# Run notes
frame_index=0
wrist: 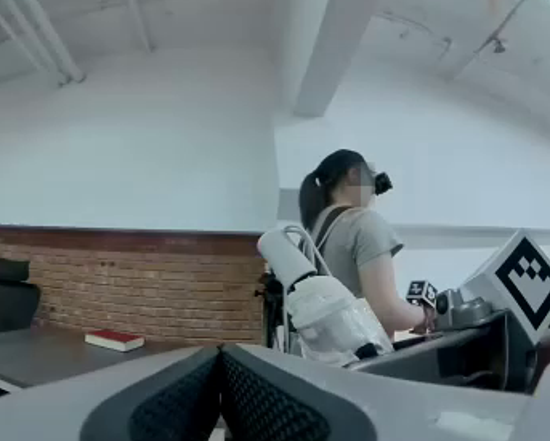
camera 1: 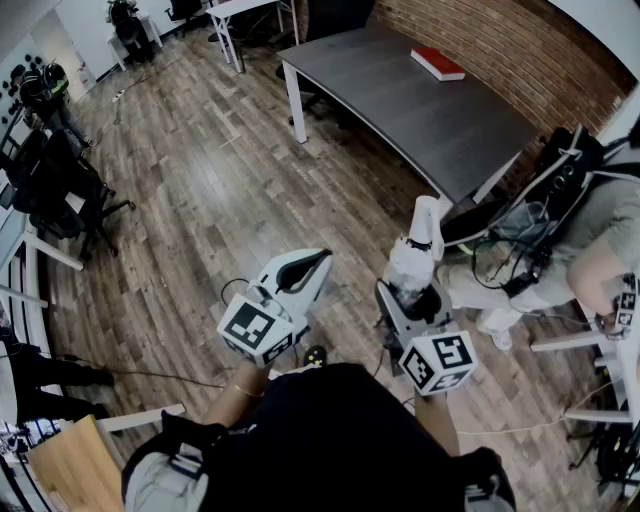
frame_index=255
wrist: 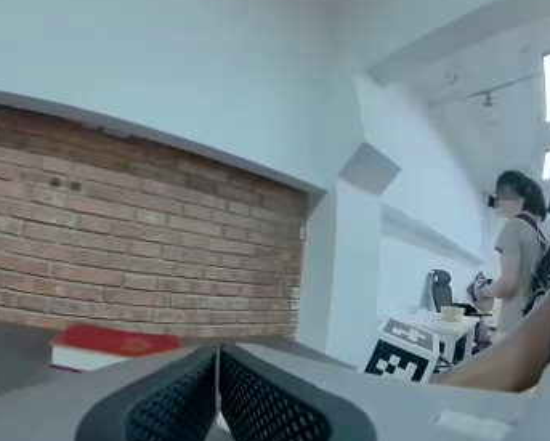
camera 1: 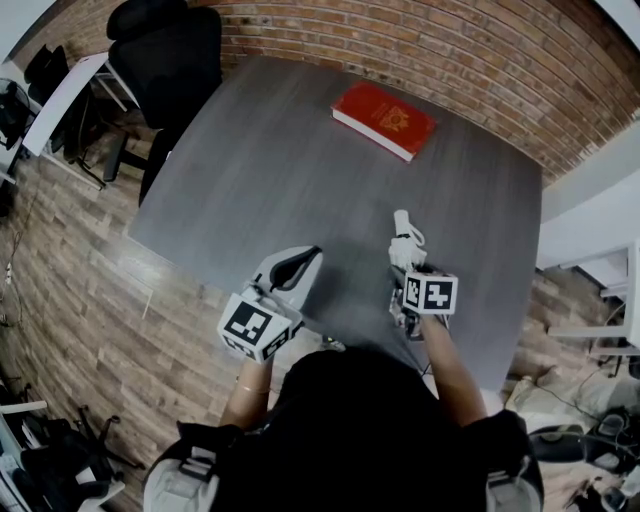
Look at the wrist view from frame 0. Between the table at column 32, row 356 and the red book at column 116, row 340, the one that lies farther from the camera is the red book.
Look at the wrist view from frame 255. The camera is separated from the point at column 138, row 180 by 0.81 meters.
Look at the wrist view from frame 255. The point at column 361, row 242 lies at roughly 1.30 meters from the camera.
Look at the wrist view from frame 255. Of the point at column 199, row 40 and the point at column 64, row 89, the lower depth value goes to the point at column 64, row 89.
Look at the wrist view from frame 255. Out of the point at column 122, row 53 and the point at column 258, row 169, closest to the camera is the point at column 122, row 53.
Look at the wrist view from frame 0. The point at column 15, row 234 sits 1.28 meters from the camera.
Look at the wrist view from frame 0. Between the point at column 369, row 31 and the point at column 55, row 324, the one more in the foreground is the point at column 55, row 324.
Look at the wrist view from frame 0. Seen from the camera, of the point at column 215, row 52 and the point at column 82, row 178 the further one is the point at column 215, row 52.
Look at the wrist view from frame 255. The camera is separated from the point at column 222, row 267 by 1.00 meters.
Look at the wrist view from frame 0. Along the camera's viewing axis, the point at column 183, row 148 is 1.58 meters out.
